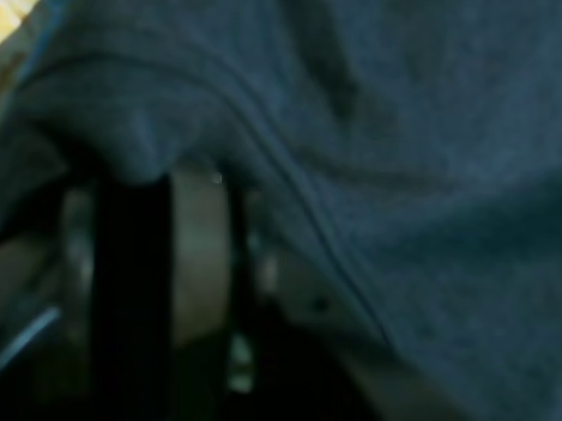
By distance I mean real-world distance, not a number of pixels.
From point (235, 116) to point (380, 378) it is 3 inches.
From point (245, 235) to point (362, 359) it is 1 inch.
From point (373, 348) to point (28, 321) it is 2 inches.
The image puts point (28, 321) at a depth of 3 inches.
Point (362, 359) sits 3 inches from the camera.
Of point (380, 378) and point (235, 116), the one farther from the camera is point (235, 116).
From where the picture was taken, point (370, 354) is about 3 inches away.
